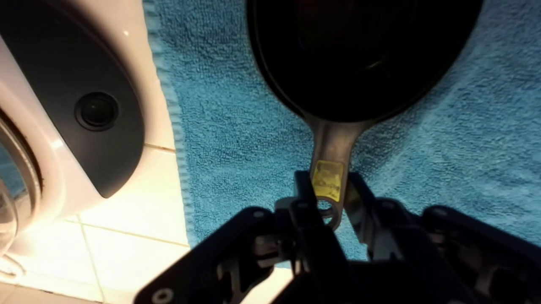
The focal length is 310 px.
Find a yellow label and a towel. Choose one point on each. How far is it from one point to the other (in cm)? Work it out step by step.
Yellow label: pixel (326, 180), depth ≈ 16.3 cm
Towel: pixel (449, 155), depth ≈ 19.7 cm
Difference in the image plane ≈ 8.6 cm
Depth difference = 19.7 - 16.3 = 3.4 cm
Distance = √(difference in the image plane² + depth difference²) = √(8.6² + 3.4²) = 9.2 cm
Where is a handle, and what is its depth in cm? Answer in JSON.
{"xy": [335, 134], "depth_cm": 15.4}
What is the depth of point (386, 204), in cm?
12.7
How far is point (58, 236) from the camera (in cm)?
31.8
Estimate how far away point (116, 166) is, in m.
0.209
